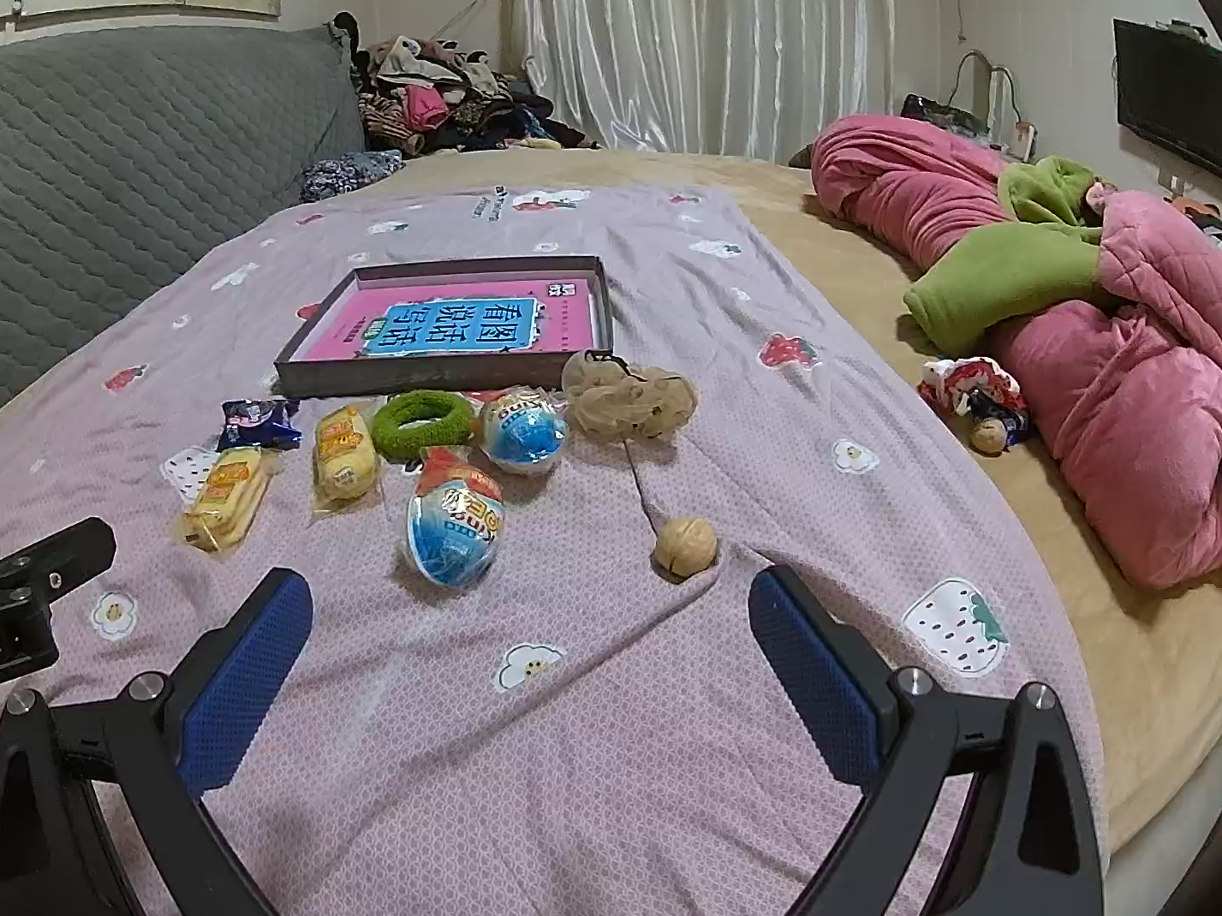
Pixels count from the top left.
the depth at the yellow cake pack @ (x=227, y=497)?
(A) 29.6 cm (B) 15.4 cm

(A) 29.6 cm

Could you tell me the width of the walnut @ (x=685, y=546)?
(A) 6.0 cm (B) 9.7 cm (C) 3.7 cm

(C) 3.7 cm

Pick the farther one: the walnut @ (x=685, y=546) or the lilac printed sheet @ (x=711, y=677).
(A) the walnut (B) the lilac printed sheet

(A) the walnut

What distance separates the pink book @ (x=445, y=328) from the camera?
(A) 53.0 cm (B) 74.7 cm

(A) 53.0 cm

